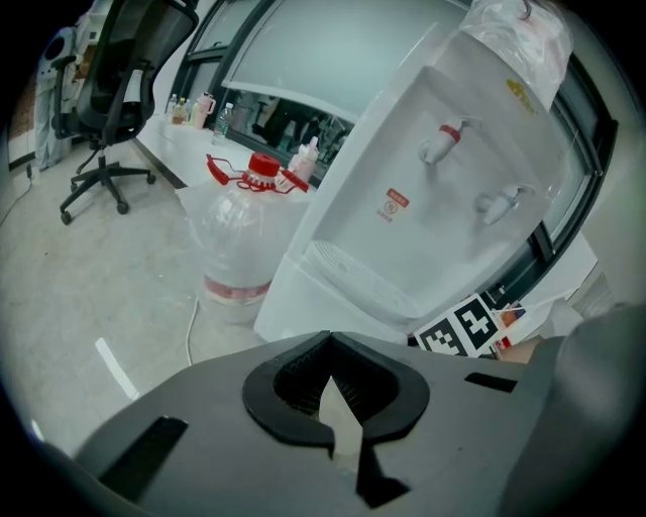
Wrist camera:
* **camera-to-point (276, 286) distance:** 30.3 cm
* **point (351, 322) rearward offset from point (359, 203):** 7.0 cm
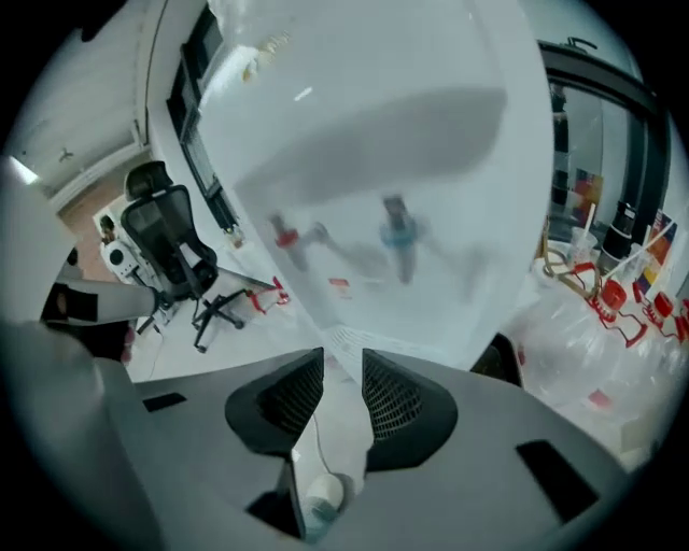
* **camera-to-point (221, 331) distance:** 109.4 cm
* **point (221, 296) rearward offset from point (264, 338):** 44.3 cm
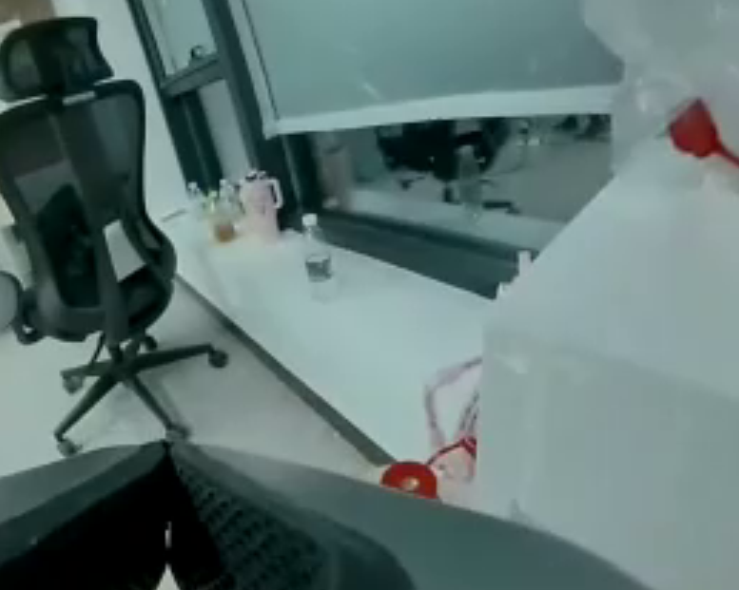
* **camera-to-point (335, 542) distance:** 7.5 cm
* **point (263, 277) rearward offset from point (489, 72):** 48.2 cm
